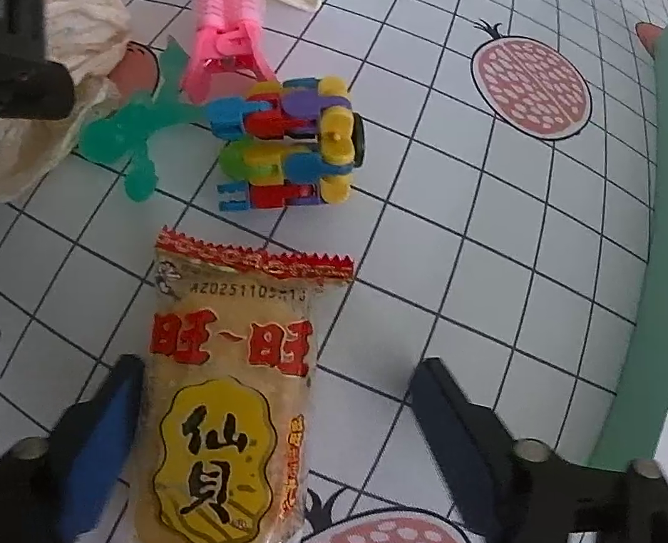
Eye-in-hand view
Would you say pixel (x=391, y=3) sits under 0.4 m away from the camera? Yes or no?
Yes.
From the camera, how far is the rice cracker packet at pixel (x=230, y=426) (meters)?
The depth of the rice cracker packet at pixel (x=230, y=426) is 0.095 m.
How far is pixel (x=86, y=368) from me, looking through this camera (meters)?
From the lens, pixel (x=86, y=368) is about 0.117 m away.
